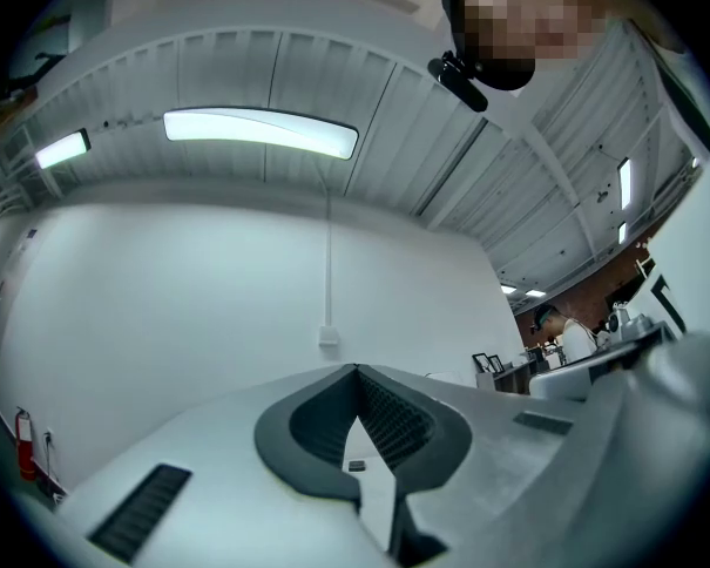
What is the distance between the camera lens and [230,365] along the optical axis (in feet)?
2.19

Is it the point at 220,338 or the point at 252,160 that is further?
the point at 252,160

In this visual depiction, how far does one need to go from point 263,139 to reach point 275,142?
7.2 cm

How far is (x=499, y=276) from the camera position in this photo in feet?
9.85

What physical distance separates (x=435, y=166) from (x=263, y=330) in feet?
5.92

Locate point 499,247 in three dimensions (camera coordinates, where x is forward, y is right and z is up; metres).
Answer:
(2.221, 2.201, 0.550)

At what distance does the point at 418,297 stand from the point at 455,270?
2.020ft

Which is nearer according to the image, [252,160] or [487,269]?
[252,160]

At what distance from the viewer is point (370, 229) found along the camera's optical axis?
1.38 metres

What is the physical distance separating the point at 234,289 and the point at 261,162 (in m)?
1.08

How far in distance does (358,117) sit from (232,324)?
5.017ft

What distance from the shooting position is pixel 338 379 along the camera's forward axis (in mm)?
96

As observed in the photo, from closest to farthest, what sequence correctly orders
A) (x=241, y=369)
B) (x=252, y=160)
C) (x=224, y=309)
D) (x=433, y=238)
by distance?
(x=241, y=369)
(x=224, y=309)
(x=252, y=160)
(x=433, y=238)

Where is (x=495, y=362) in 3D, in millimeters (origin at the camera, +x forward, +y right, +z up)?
(1138, 1124, -638)

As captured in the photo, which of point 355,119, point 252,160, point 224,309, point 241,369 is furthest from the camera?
point 252,160

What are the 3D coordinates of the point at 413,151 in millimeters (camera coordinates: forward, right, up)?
(1208, 482, 1088)

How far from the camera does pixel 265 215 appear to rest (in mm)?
1139

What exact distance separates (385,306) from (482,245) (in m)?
2.14

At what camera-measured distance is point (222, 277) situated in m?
0.84

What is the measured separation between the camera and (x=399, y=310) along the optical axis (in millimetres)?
1086

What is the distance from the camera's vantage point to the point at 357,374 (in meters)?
0.11

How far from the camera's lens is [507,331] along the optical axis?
1350 mm

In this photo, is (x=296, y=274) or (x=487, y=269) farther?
(x=487, y=269)
